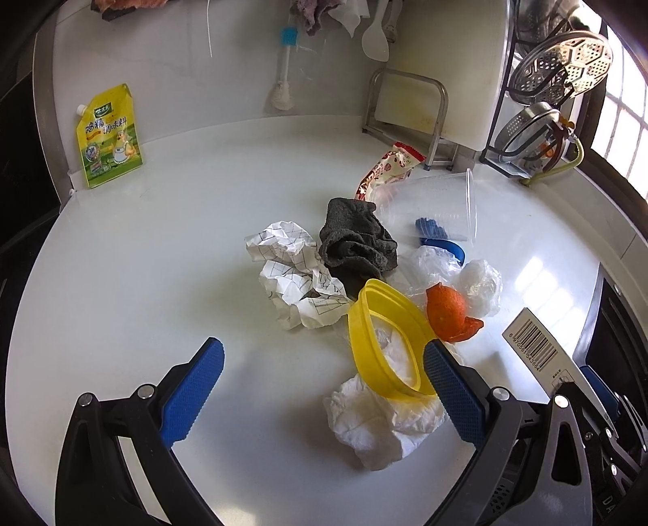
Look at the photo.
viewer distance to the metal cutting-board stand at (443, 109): 31.0 centimeters
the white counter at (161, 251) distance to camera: 20.4 centimeters
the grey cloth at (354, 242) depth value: 15.8 centimeters
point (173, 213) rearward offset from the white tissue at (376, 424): 13.9 centimeters
